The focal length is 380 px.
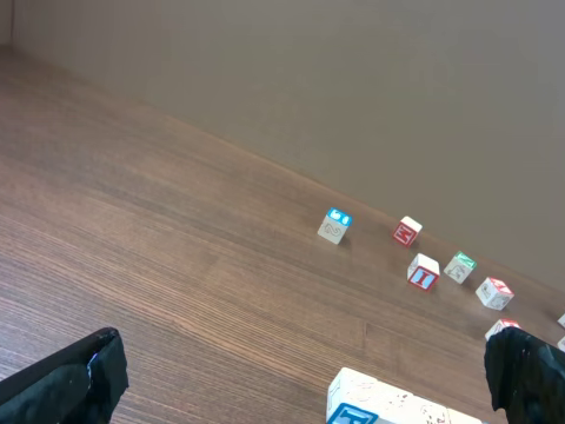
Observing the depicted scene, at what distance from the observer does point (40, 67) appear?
60.3cm

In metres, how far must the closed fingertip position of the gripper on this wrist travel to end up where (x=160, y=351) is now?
0.217

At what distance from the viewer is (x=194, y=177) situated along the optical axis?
50.1cm

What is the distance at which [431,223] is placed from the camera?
62.2cm

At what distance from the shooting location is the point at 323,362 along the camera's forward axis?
0.322 metres

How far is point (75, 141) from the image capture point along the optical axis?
18.47 inches

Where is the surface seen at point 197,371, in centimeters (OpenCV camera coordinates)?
(-6.0, 11.4, 27.7)

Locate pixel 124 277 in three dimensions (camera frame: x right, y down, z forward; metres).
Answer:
(-0.129, 0.054, 0.325)

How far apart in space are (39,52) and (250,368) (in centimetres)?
61.3

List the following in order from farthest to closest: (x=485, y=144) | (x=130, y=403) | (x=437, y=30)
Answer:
(x=485, y=144) → (x=437, y=30) → (x=130, y=403)

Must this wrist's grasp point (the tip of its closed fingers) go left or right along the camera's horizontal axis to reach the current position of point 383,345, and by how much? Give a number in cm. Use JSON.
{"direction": "right", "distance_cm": 9.1}

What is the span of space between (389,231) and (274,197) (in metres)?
0.186

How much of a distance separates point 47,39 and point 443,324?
703mm

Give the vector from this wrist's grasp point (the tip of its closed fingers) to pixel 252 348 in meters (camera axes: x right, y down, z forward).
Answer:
(-0.030, 0.075, 0.215)

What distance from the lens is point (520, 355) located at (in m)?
0.081

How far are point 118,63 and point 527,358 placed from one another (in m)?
0.668

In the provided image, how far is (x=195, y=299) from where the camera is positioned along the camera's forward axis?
332 millimetres

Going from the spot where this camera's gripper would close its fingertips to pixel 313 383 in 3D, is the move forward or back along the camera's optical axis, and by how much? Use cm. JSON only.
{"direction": "forward", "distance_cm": 20.6}

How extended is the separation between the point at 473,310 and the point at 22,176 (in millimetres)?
531

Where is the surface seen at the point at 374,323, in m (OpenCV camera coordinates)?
(0.096, 0.115, 0.388)

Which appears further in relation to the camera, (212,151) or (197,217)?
(212,151)

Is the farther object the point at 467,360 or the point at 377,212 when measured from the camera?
the point at 377,212

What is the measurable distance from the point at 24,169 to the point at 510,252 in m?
0.686

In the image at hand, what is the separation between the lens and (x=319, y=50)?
53.8 cm

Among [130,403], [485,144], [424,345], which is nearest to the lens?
[130,403]

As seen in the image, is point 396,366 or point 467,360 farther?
point 467,360

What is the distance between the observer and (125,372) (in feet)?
0.330
